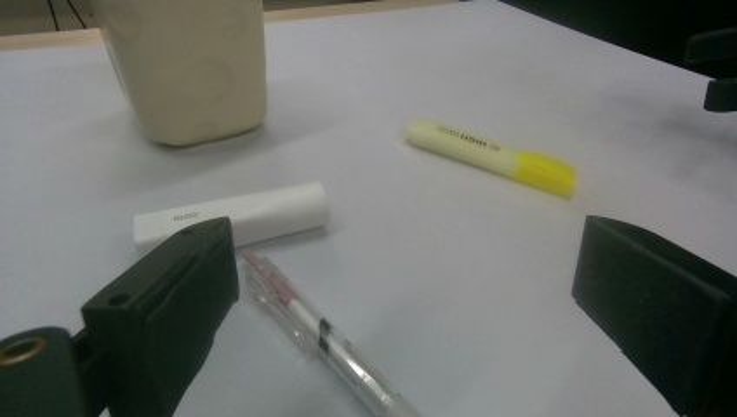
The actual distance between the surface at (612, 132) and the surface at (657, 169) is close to 5.2 cm.
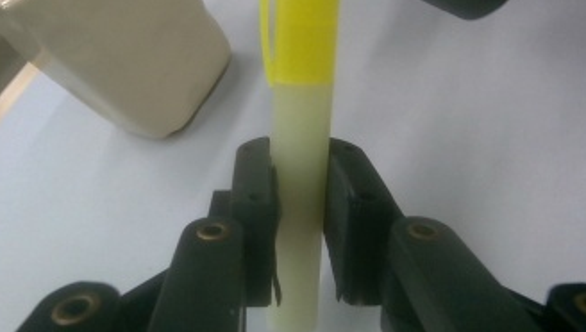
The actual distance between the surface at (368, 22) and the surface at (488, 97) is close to 8.1 cm.
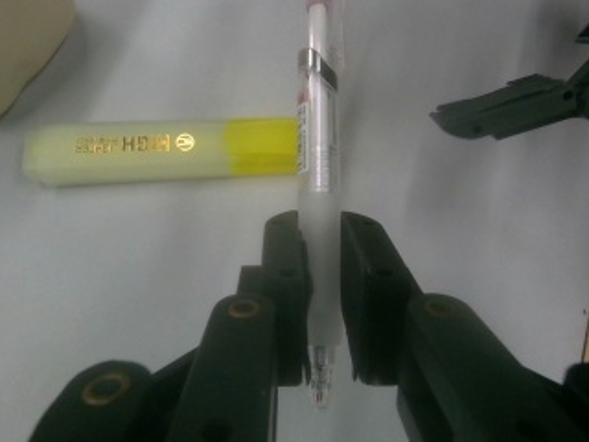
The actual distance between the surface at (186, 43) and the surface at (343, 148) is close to 9.1 cm.
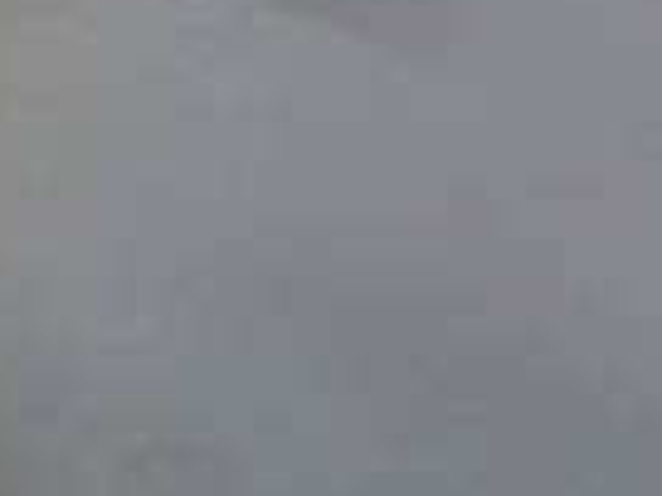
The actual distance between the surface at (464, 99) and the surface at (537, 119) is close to 1.4 cm.
